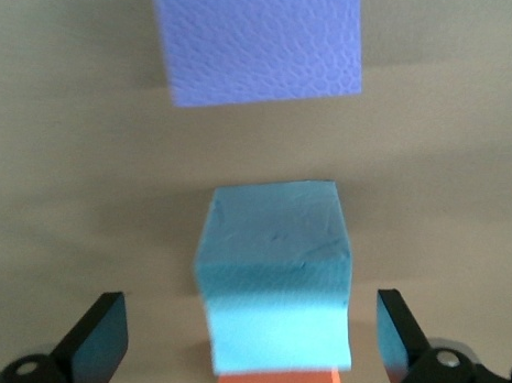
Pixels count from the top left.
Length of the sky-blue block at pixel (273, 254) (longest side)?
about 8.4cm
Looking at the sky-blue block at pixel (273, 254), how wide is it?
about 5.8cm
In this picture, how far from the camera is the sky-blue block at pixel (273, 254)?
about 16.7cm
